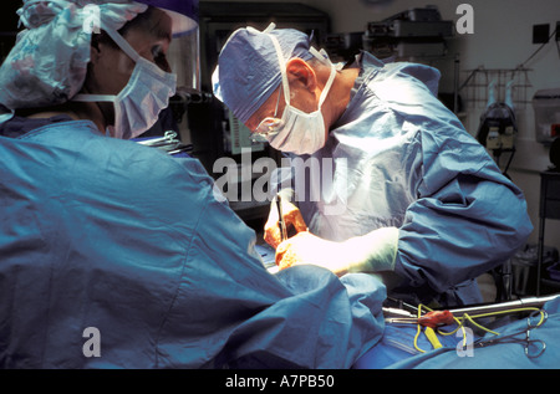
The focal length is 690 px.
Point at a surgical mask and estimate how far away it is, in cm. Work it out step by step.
Pixel: (296, 119)
Edges: (291, 152), (311, 47)
Apparent size = sqrt((311 - 291)^2 + (152 - 47)^2) = 107 px
Real size ≈ 20.4 cm
Depth = focal length * real size / apparent size = 690 * 20.4 / 107 = 131.6 cm
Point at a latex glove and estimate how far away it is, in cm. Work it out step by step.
Pixel: (342, 252)
Edges: (276, 254), (396, 250)
Apparent size = sqrt((396 - 276)^2 + (254 - 250)^2) = 120 px
Real size ≈ 19.8 cm
Depth = focal length * real size / apparent size = 690 * 19.8 / 120 = 113.8 cm
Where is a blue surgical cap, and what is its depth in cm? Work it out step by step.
Pixel: (254, 67)
Edges: (222, 101), (291, 29)
Apparent size = sqrt((291 - 222)^2 + (101 - 29)^2) = 100 px
Real size ≈ 18.6 cm
Depth = focal length * real size / apparent size = 690 * 18.6 / 100 = 128.3 cm
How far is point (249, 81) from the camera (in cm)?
128.8
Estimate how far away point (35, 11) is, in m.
0.958
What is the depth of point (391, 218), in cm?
122.4
